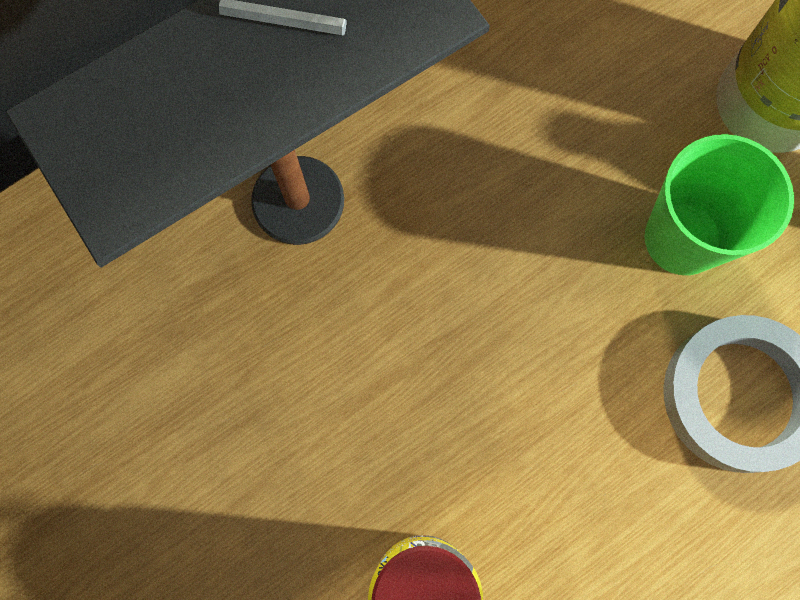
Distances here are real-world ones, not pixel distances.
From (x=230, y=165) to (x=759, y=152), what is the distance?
1.128 ft

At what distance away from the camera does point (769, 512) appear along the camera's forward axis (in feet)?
1.92

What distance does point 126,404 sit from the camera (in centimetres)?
60.8

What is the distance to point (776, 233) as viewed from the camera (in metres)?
0.54

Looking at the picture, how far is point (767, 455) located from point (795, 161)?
0.758 ft

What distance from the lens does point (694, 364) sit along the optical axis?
1.923ft

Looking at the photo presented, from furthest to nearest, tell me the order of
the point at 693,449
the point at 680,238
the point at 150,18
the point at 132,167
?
1. the point at 150,18
2. the point at 693,449
3. the point at 680,238
4. the point at 132,167

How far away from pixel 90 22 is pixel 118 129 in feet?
0.81

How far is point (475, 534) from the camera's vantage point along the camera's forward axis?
58.4 centimetres

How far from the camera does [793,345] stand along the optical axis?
589mm

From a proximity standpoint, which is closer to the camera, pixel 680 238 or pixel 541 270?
pixel 680 238

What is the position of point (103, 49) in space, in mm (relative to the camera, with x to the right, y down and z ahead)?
(-235, -198, 668)

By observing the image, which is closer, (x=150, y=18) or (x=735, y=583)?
(x=735, y=583)

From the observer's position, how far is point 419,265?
0.63 m

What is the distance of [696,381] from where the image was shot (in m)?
0.58

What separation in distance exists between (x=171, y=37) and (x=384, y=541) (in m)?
0.35

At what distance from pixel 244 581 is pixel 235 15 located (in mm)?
369

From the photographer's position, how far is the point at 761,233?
56.2cm

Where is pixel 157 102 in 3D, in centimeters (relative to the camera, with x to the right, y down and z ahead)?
(-12.7, -10.3, 44.0)

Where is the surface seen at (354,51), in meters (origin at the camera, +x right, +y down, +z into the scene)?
(-0.024, -0.131, 0.446)

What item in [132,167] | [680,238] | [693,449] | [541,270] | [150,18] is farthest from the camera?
[150,18]

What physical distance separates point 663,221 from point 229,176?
293 mm
